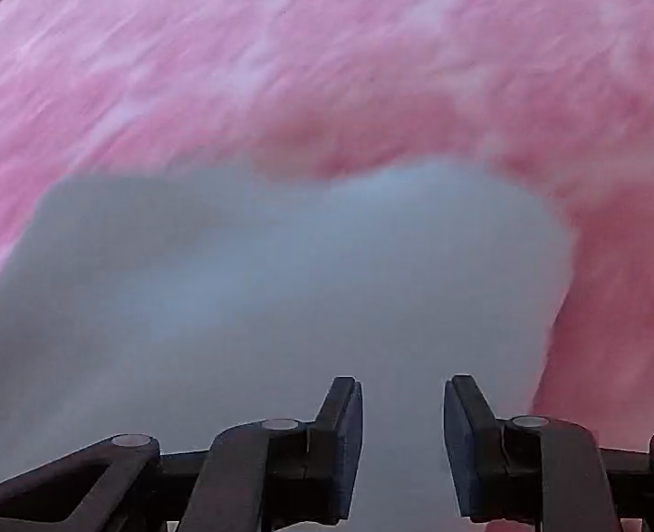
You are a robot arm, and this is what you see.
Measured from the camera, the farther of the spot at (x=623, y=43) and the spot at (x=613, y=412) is the spot at (x=623, y=43).
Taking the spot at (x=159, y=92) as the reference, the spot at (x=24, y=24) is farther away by 231 millimeters.
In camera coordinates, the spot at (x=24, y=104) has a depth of 530 millimeters.
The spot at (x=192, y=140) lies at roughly 410 millimeters from the camera.
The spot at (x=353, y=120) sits 382 millimeters from the camera.
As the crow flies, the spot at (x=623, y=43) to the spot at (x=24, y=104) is 470 millimeters.
